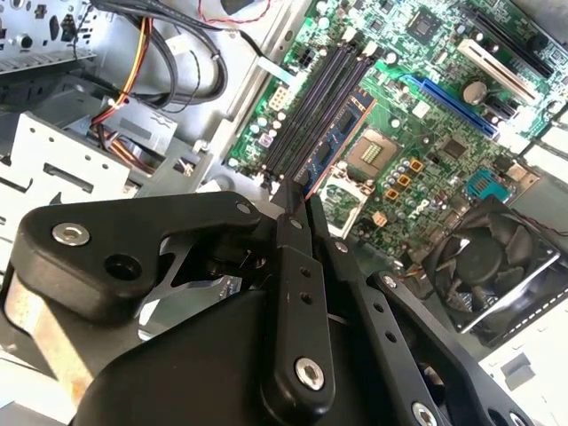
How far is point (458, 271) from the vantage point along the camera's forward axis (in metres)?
0.302

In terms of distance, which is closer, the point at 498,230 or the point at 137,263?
the point at 137,263

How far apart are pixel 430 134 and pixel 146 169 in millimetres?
275

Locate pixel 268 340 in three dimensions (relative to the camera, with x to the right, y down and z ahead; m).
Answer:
(-0.003, 0.026, 0.070)

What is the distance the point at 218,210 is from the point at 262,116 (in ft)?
0.784

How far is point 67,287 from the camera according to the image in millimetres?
64

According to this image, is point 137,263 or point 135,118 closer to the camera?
point 137,263

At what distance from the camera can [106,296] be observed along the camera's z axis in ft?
0.208

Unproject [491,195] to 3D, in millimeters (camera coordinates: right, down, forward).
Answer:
(184, -15, 308)

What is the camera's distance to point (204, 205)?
0.333 feet

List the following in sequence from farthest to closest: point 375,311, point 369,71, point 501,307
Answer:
point 369,71, point 501,307, point 375,311

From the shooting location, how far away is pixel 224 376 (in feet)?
0.203

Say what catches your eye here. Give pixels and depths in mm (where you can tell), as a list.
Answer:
- fan (483, 257): 286 mm
- narrow strip (335, 134)

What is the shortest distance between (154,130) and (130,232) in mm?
238

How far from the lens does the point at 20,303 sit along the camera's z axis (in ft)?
0.226

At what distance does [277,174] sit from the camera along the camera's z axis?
351 millimetres

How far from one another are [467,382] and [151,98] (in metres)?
0.318

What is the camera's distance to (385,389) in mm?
67
